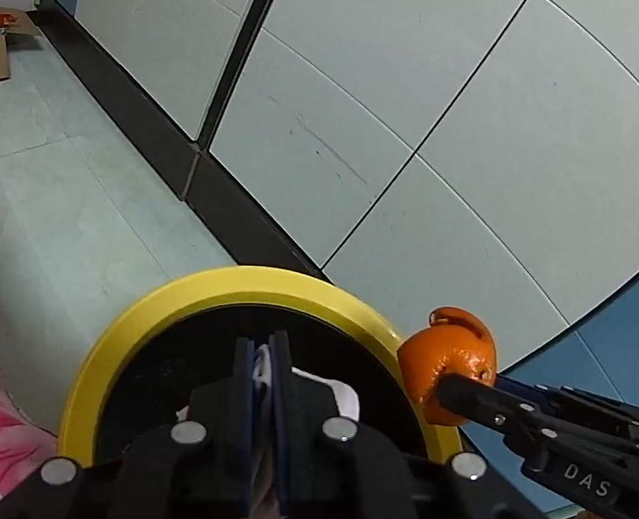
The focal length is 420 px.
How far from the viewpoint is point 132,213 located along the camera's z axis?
931 millimetres

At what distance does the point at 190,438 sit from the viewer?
72mm

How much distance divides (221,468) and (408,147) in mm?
608

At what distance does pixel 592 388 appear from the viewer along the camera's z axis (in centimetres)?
55.2

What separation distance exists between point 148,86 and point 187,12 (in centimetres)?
25.3

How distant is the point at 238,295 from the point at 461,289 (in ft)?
1.553

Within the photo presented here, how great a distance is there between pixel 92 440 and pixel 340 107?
61.3 cm

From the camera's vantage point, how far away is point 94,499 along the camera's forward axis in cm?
5.9

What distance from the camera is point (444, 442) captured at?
28.7 centimetres

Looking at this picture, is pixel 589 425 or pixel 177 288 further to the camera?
pixel 177 288

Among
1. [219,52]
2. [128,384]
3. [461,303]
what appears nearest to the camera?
[128,384]

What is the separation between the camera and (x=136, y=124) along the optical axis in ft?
3.319

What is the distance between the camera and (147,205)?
966 mm

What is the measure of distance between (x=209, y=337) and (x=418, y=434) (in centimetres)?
17.9

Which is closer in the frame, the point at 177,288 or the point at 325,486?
the point at 325,486

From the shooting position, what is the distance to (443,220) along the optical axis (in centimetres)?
63.0

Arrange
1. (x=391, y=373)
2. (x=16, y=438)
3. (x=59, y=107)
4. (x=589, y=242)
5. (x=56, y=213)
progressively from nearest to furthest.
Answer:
(x=16, y=438) < (x=391, y=373) < (x=589, y=242) < (x=56, y=213) < (x=59, y=107)

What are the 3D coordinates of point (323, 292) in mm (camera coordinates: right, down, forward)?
(3, 25, 314)

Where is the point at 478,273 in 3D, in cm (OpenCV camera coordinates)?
(25.2, 2.3, 62.5)

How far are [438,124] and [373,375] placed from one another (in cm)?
40.3

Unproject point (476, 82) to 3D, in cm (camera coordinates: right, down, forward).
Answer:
(22.7, -24.0, 51.4)

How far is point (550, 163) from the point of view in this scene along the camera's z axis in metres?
0.497

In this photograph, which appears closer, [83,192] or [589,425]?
[589,425]
